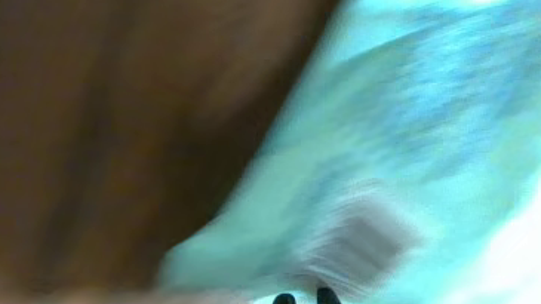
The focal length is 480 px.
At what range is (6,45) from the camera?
0.333 feet

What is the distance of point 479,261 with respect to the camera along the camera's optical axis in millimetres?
110

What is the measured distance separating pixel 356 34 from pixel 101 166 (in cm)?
6.2

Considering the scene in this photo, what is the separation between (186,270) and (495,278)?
73 millimetres

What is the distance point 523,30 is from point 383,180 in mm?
45

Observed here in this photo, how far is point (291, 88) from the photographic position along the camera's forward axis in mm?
105

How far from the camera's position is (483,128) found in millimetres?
105

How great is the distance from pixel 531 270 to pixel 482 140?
0.036 metres

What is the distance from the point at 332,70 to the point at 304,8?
1.4 centimetres

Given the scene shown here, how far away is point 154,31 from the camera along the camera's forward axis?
0.102 meters

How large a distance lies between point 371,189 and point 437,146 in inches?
0.69

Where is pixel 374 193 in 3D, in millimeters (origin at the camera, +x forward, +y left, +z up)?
(108, -24, -9)

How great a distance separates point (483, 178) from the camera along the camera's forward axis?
0.106m

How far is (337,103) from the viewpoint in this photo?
0.105 metres

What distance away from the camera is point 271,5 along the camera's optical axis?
0.334ft

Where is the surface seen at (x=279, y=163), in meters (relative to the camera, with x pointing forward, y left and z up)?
(0.107, -0.002, -0.003)

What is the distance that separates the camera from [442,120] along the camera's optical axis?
10.5 centimetres

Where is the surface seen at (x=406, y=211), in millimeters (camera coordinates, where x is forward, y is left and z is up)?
(108, -31, -14)
